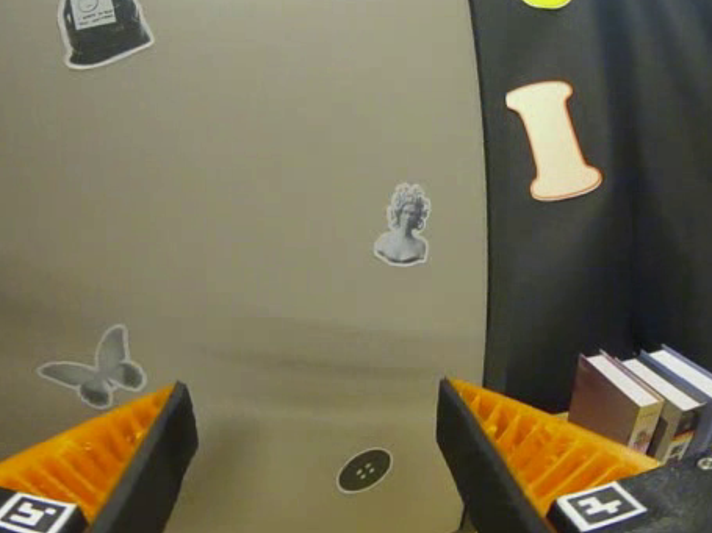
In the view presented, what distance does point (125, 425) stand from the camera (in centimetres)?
12.0

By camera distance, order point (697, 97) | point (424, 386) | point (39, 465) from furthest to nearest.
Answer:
point (697, 97) > point (424, 386) > point (39, 465)

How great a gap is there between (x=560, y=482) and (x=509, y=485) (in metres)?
0.011

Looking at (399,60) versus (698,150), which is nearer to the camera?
(399,60)

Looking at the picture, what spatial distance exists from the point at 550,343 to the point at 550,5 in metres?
0.868

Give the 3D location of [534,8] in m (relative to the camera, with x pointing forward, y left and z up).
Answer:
(0.973, -0.440, 0.657)

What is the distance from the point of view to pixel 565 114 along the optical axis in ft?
3.140

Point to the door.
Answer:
(182, 124)

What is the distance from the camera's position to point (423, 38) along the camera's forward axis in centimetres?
24.7

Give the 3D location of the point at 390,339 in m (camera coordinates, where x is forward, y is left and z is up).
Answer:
(0.284, -0.020, -0.048)

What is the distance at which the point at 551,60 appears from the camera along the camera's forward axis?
38.04 inches

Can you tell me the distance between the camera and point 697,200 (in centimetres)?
86.4

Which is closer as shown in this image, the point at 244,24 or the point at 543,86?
the point at 244,24

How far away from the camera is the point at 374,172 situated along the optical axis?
253mm

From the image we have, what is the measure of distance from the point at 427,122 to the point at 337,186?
0.221 feet

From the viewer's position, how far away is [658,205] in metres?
0.931

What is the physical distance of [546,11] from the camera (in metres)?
0.974

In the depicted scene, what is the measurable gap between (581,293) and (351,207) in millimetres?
849
